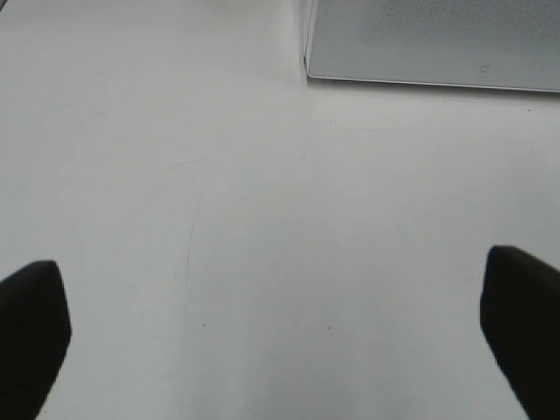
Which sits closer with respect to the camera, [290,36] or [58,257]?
[58,257]

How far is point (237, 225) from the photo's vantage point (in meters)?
0.44

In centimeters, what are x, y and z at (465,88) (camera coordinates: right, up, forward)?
(20.2, 13.2, 55.8)

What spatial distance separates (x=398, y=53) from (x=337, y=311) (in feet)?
0.87

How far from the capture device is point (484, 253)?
43.8cm

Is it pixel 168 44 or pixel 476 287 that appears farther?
pixel 168 44

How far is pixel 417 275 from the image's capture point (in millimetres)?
422

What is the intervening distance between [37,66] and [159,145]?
174 mm

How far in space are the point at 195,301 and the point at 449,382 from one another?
0.621ft

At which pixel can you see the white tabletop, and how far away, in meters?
(205, 205), 0.449 meters

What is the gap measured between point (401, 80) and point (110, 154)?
0.30m

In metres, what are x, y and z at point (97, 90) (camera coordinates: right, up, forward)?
(-0.186, 0.121, 0.521)

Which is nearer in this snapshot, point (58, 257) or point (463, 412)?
point (463, 412)

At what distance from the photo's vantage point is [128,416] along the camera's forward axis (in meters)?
0.35

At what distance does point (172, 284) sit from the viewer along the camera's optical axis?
40.4 centimetres

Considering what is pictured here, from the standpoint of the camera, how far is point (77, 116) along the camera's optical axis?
499 millimetres

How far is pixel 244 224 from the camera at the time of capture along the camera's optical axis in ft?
1.44

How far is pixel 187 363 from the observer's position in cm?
37.0
